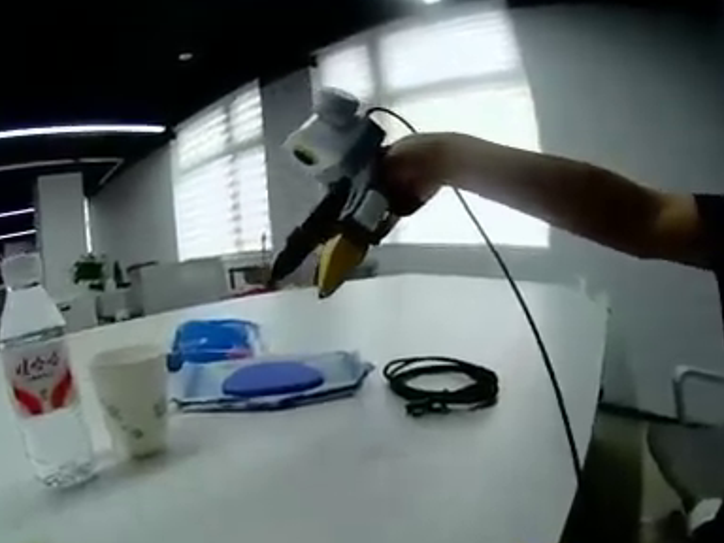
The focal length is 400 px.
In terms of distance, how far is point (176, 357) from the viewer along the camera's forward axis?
1.637ft

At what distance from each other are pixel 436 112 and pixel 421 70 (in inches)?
13.84

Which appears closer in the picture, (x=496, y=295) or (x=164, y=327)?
(x=164, y=327)

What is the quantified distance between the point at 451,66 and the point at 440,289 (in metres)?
1.837

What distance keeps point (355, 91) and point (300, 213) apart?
1136 millimetres

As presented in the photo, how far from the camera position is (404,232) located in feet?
9.236

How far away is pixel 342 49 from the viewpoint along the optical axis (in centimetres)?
296.7

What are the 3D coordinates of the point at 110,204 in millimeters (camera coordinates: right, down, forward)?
(-4042, -1335, 5649)

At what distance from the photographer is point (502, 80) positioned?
2243 millimetres

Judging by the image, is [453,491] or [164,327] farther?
[164,327]

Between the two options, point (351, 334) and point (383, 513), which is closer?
point (383, 513)

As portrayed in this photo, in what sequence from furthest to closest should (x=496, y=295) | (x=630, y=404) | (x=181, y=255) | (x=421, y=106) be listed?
(x=181, y=255)
(x=421, y=106)
(x=630, y=404)
(x=496, y=295)

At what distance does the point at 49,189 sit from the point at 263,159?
361.5 centimetres

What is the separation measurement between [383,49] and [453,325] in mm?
2694

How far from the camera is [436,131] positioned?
8.474ft

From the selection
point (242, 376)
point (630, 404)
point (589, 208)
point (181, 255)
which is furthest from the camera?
point (181, 255)

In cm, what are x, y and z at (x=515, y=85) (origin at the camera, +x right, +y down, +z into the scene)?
(99.1, -120.6, 219.5)

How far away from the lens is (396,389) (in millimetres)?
399

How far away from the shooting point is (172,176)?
4.516m

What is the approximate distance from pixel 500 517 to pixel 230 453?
0.207 metres

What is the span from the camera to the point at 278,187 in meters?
3.452

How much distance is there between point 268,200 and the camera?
3541 mm

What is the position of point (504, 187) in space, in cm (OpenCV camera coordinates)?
(13.0, -8.1, 34.3)
